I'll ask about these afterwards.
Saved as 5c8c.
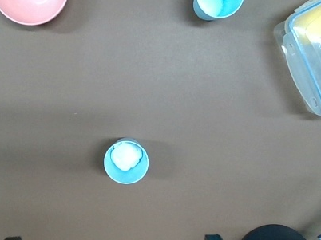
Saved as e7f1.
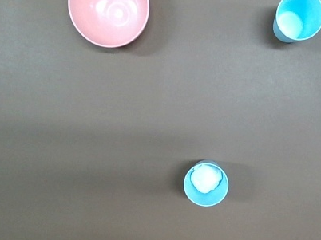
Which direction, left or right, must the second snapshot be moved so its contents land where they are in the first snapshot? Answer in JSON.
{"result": "left"}
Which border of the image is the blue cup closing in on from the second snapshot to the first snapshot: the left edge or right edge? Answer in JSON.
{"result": "left edge"}
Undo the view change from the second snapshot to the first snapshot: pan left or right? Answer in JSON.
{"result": "left"}
